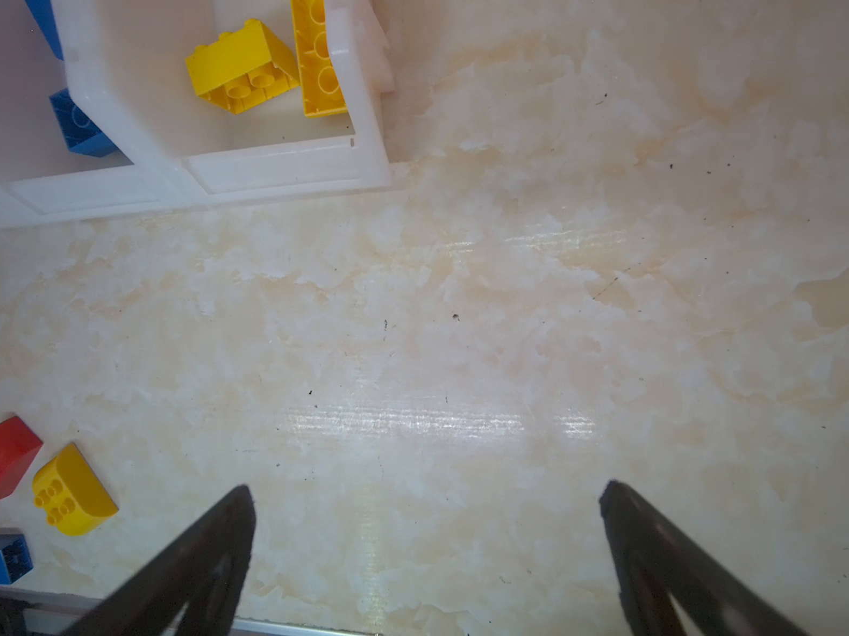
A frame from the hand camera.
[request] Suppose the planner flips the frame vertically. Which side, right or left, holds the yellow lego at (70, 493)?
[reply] Left
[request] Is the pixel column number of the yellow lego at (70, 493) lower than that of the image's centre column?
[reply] Yes
